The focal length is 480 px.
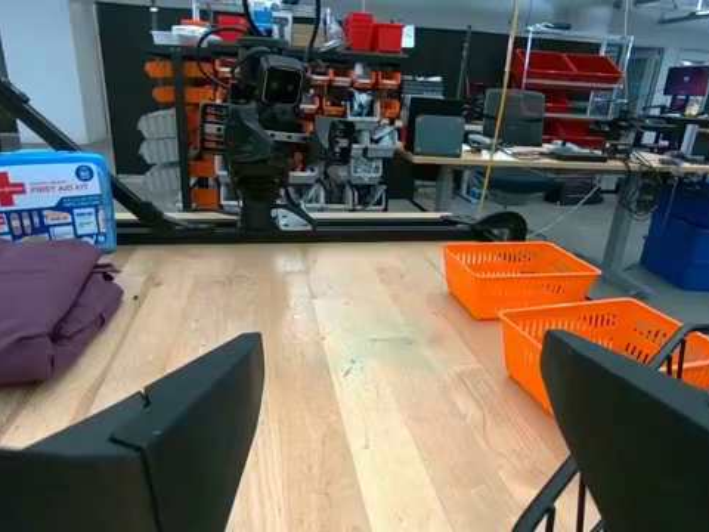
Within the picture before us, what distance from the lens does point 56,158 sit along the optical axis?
59.6cm

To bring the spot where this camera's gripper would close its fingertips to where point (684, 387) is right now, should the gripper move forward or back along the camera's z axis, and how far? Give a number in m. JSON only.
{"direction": "back", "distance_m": 0.034}

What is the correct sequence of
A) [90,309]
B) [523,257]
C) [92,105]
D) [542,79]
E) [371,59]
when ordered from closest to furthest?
[90,309], [523,257], [371,59], [542,79], [92,105]

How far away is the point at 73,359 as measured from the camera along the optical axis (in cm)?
40.6

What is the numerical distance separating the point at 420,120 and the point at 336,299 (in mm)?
1988

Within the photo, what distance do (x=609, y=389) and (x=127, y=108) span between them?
4248 millimetres

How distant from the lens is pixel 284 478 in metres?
0.305

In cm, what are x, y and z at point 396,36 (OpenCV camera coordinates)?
(21.5, -117.7, 245.2)

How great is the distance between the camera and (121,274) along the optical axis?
1.962 ft

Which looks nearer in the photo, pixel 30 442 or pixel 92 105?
pixel 30 442

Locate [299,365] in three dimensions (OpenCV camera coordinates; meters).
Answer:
(-0.050, 0.089, 0.427)

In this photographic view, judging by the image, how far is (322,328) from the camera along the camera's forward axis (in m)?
0.494

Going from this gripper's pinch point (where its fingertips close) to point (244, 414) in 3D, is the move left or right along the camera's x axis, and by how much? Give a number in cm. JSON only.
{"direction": "left", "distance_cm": 3.2}

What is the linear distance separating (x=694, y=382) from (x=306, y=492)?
0.986 feet

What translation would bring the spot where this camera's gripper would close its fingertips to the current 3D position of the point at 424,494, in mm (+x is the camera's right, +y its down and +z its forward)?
(33, 124, 189)

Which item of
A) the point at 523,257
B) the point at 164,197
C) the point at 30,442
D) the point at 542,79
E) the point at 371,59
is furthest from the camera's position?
the point at 542,79

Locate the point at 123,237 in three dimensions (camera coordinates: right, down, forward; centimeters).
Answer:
(-34.0, -4.2, 70.1)

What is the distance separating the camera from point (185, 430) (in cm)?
6.8

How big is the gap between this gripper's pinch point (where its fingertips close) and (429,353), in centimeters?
35.9

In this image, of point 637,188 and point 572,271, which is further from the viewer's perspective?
point 637,188

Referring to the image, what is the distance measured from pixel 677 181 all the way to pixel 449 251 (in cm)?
315.6

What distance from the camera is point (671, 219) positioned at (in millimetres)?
2998

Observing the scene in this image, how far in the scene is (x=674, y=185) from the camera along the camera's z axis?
294.0cm

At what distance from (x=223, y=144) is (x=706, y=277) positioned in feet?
10.762

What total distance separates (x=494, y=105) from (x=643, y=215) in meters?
1.242

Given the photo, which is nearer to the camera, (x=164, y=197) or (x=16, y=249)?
(x=16, y=249)

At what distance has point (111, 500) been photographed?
52 mm
